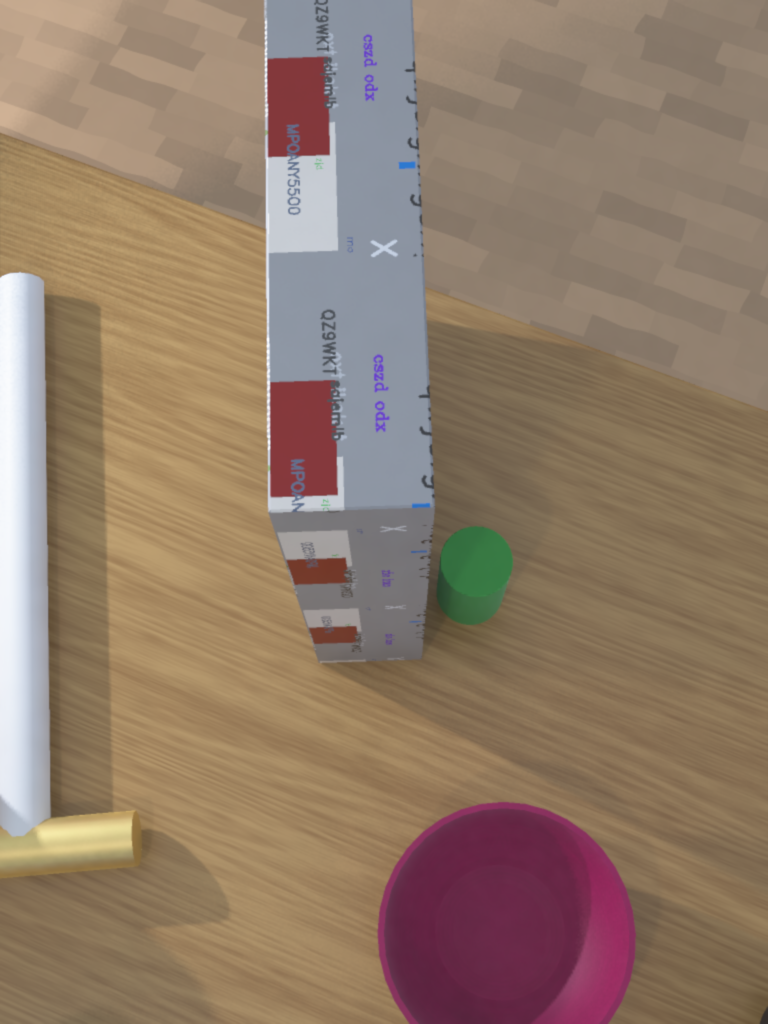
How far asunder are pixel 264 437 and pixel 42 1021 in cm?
31.6

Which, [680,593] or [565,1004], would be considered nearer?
[565,1004]

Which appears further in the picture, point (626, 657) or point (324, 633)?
point (626, 657)

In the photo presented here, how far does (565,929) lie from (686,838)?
0.076 m

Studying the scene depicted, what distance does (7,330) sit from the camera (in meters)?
0.722

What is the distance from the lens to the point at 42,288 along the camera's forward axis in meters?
0.740

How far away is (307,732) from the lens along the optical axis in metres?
0.683

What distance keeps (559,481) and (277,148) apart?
30.8 centimetres

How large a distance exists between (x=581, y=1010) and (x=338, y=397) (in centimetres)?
34.3

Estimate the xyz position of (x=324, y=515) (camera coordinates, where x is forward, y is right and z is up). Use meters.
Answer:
(0.433, -0.019, -0.001)

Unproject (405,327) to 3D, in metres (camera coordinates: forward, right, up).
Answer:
(0.444, 0.007, 0.062)

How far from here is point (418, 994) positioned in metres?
0.624

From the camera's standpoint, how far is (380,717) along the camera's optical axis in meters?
0.685

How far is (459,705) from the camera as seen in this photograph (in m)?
0.686

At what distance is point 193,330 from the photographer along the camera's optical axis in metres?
0.748

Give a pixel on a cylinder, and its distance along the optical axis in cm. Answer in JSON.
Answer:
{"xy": [473, 574], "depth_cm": 63.7}

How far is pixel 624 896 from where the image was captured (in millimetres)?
614

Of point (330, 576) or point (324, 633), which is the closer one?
point (330, 576)
